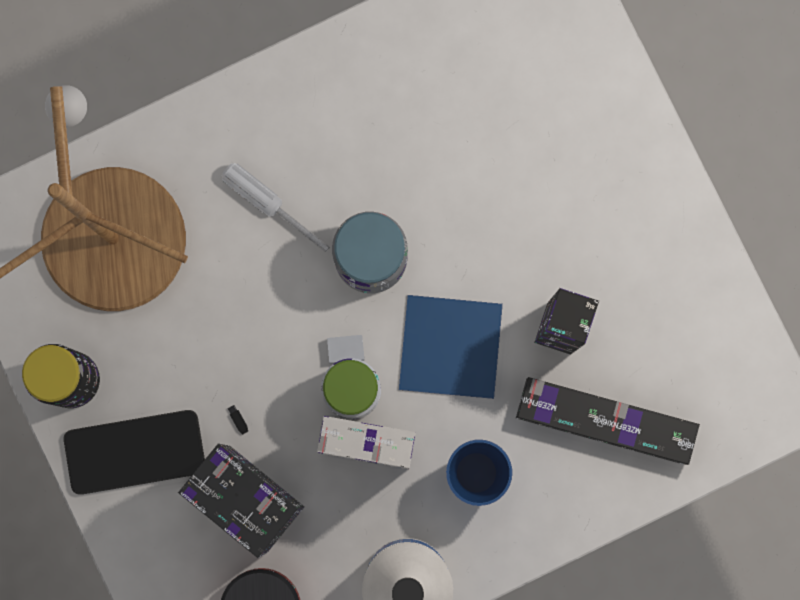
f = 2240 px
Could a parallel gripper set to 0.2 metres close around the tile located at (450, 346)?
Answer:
yep
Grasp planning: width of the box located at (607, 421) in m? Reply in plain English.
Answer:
It's about 0.04 metres across.
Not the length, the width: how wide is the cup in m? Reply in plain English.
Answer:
Close to 0.07 metres.
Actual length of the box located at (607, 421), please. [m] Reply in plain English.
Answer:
I make the box located at (607, 421) about 0.19 metres.
